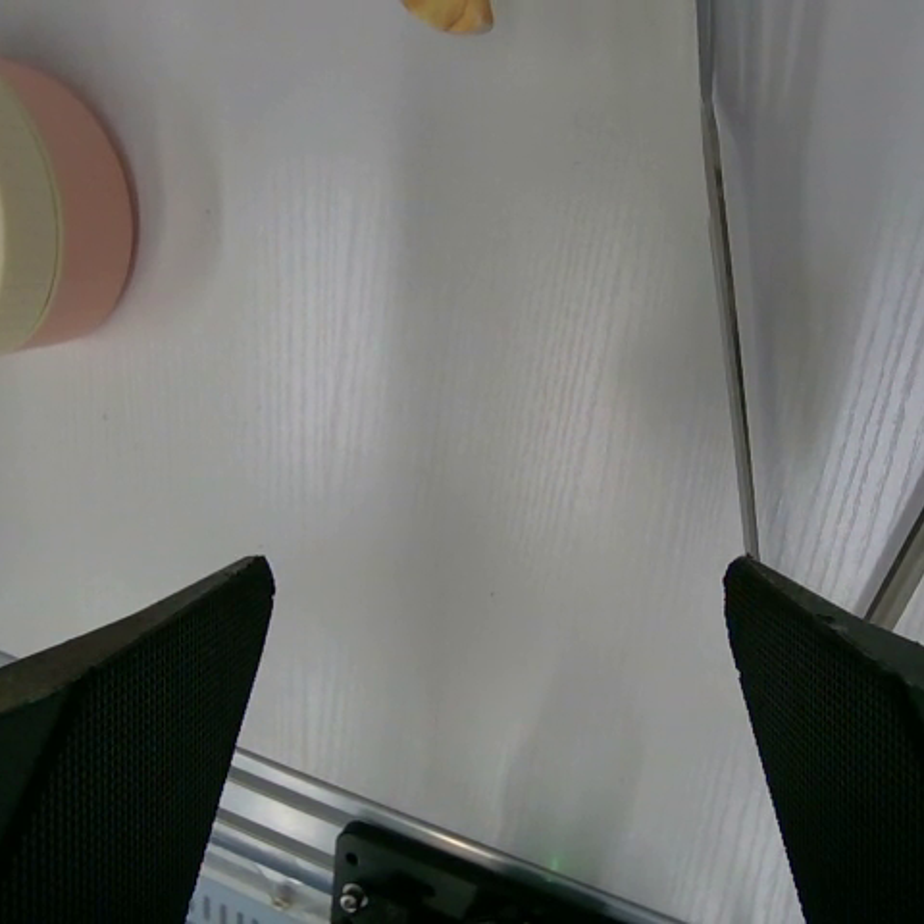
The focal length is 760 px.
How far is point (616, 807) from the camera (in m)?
0.31
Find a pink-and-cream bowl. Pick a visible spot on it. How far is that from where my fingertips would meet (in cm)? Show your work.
Where the fingertips would meet: pixel (492, 571), depth ≈ 14.9 cm
Pink-and-cream bowl: pixel (14, 193), depth ≈ 26.0 cm
Ahead = object depth - fingertip depth = 26.0 - 14.9 = 11.1 cm
Right of the fingertips ≈ -17.0 cm
Down from the fingertips ≈ -11.6 cm
Distance = √(ahead² + right² + down²) = √(11.1² + (-17.0)² + (-11.6)²) = 23.4 cm
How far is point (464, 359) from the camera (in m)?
0.28
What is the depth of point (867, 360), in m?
0.23
